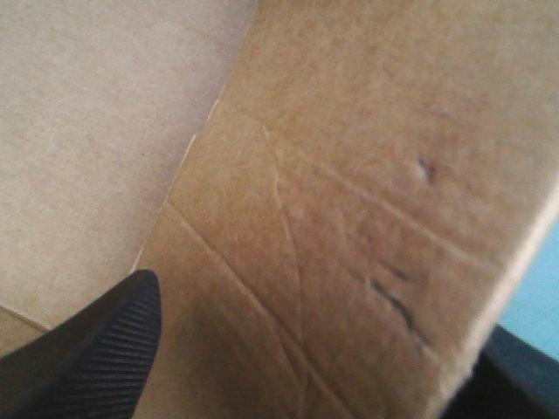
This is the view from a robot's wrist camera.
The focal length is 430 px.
Query: What depth would a depth sensor at the camera report for the spot at pixel (141, 195)?
Result: It's 18.2 centimeters away.
Query: Find the distance between the spot at pixel (136, 353) and the camera.
Result: Estimated at 10.4 centimeters.
Query: How far is the spot at pixel (65, 247) to the spot at pixel (31, 279)?
Result: Close to 2.2 centimeters.
Query: Between the spot at pixel (521, 399) and the spot at pixel (31, 279), which is further from where the shot was taken?
Result: the spot at pixel (31, 279)
Query: Tell me the distance between the camera and the spot at pixel (20, 59).
Result: Its depth is about 17.8 centimeters.
Query: i need the depth for the spot at pixel (65, 247)
Result: 18.6 centimeters or so.
Query: In this picture, how far from the camera is the spot at pixel (547, 340)?
Result: 17.5 centimeters, roughly.
